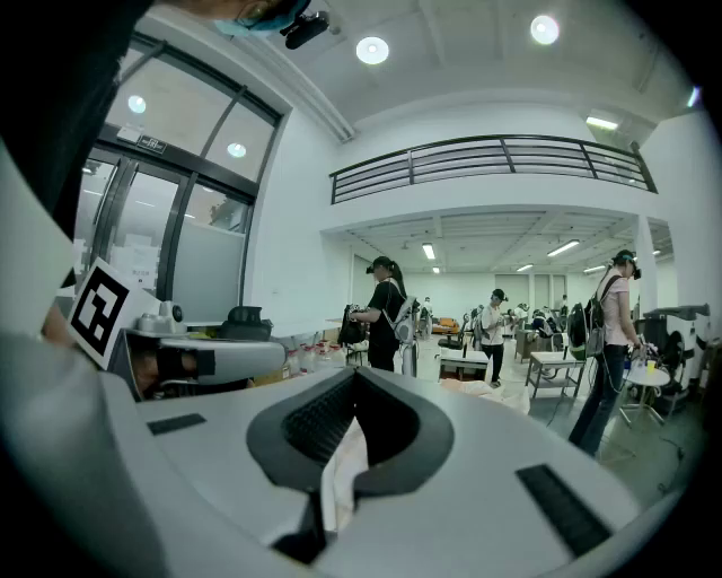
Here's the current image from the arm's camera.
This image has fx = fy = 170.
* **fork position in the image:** Not in view.
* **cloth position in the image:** <486, 391>
